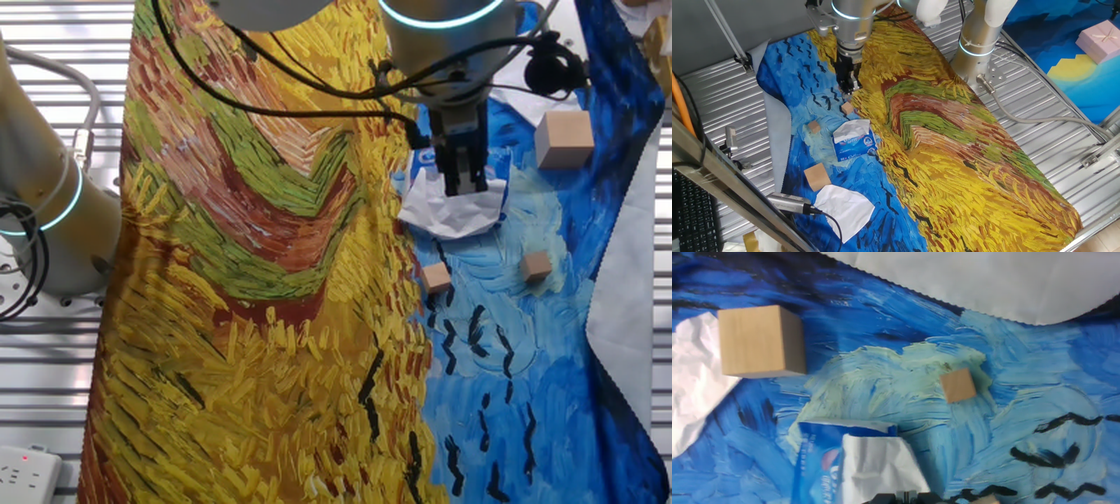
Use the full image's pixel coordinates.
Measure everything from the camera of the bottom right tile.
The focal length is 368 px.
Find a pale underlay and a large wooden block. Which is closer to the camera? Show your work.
Pale underlay: pixel (1008, 285), depth ≈ 38.6 cm
Large wooden block: pixel (761, 341), depth ≈ 33.9 cm
Compare the depths: 33.9 < 38.6
Closer to the camera: large wooden block
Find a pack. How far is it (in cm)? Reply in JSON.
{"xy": [815, 477], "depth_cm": 34.4}
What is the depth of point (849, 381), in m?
0.394
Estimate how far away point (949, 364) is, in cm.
39.0
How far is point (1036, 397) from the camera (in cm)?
38.9
